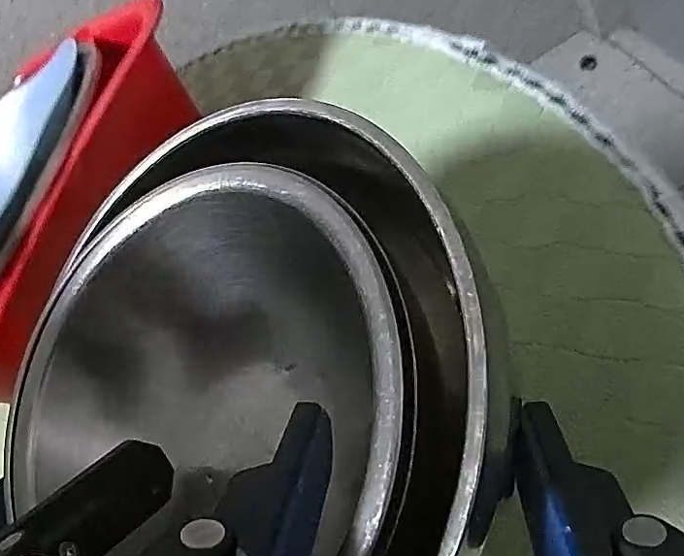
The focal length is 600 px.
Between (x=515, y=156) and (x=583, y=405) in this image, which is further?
(x=515, y=156)

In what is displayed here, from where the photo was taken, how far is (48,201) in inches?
8.32

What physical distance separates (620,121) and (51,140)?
1316 millimetres

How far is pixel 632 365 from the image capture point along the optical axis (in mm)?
148

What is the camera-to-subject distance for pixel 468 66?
0.232 m

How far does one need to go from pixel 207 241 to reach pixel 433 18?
1369mm

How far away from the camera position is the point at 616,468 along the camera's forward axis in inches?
5.46

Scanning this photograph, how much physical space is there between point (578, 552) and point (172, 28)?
4.329ft

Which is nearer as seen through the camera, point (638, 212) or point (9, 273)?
point (638, 212)

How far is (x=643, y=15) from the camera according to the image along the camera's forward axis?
124.0 centimetres

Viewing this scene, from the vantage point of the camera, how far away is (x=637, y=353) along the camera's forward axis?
14.8 cm

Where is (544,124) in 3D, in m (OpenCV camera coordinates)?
(0.070, -0.054, 0.198)

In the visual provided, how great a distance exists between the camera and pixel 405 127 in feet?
0.777

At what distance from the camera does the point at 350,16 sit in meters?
1.288

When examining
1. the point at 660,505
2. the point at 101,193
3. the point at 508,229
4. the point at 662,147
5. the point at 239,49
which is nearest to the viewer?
the point at 660,505

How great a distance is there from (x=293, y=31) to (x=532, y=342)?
0.773 ft

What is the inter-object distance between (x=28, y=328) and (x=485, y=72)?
20.8cm

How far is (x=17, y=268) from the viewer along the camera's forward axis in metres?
0.203

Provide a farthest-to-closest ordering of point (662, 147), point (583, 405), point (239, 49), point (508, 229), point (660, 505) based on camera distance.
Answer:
point (662, 147) > point (239, 49) > point (508, 229) > point (583, 405) > point (660, 505)

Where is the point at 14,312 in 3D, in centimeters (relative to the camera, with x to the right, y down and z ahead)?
(-12.5, 1.3, 20.4)

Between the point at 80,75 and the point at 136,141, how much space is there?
0.152 feet

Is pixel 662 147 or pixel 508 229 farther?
pixel 662 147

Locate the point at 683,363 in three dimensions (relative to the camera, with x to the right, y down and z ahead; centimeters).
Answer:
(8.9, 2.3, 13.9)
